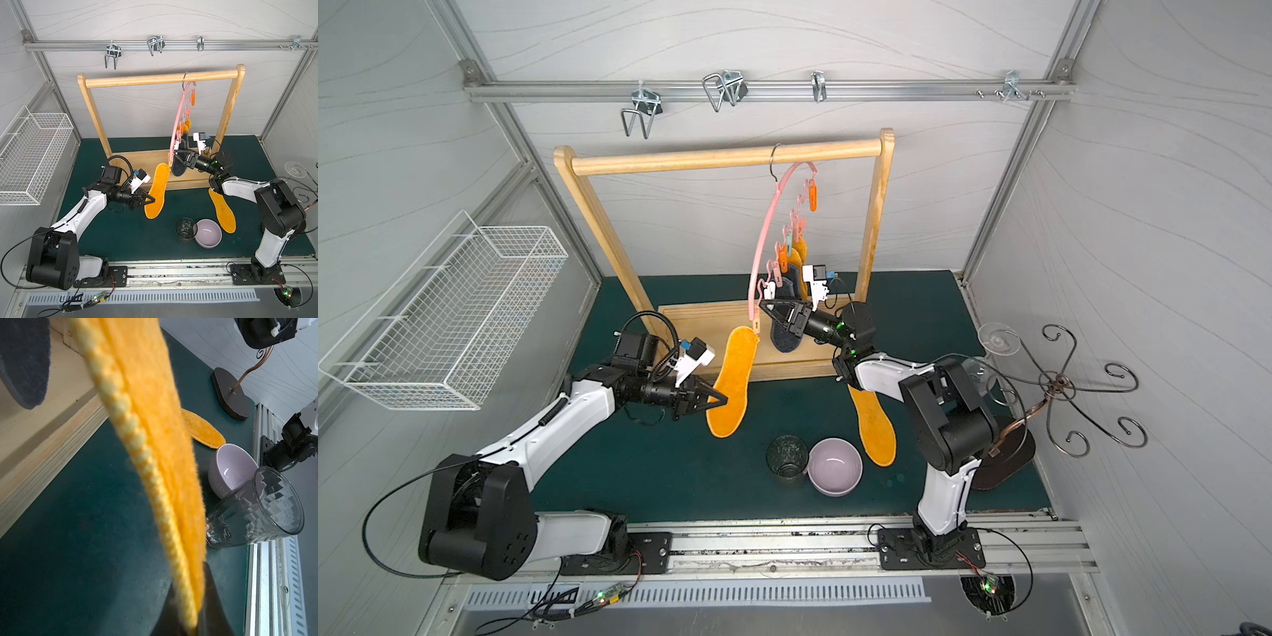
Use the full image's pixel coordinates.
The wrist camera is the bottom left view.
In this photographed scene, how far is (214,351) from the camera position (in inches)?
23.36

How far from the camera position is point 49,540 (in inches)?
8.91

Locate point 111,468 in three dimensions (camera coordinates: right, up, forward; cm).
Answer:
(-6.8, 1.2, 29.0)

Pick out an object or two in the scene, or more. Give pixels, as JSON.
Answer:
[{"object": "mustard-orange insole", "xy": [152, 428]}]

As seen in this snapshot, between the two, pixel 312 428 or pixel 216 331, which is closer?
pixel 312 428

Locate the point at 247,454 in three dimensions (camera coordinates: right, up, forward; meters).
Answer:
(0.180, 0.043, 0.334)

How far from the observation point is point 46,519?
23.4cm

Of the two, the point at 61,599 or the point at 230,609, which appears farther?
the point at 230,609

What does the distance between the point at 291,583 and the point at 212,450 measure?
0.969ft

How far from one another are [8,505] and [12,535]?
41mm

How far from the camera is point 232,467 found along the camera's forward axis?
0.349 metres

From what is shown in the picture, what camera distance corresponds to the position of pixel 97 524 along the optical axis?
249 mm

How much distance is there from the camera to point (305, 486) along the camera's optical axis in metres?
0.479

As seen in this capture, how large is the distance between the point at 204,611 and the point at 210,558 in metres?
0.239

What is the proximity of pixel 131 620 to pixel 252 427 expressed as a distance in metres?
0.544

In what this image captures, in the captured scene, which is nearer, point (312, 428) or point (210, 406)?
point (312, 428)

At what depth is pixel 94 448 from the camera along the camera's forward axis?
11.69 inches

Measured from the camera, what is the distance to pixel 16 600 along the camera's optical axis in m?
0.198
